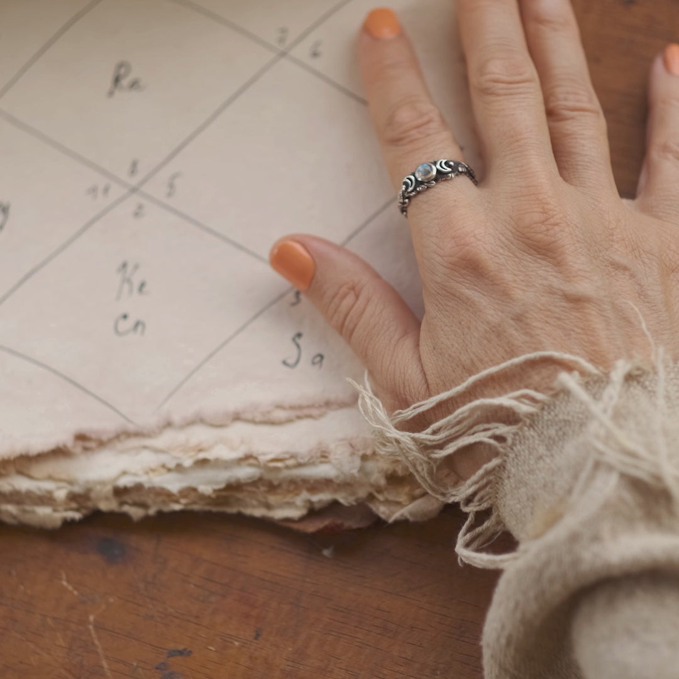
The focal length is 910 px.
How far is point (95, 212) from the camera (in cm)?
27.6
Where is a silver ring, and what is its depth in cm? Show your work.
Pixel: (430, 179)
Opposite edges: (398, 195), (465, 163)
Size in pixels = sqrt((465 - 398)**2 + (195 - 163)**2) = 74 px
Real size ~ 2.0 cm
Depth = focal length * real size / size in pixels = 910 * 2.0 / 74 = 24.6 cm
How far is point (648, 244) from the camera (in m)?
0.235
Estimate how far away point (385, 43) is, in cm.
26.3
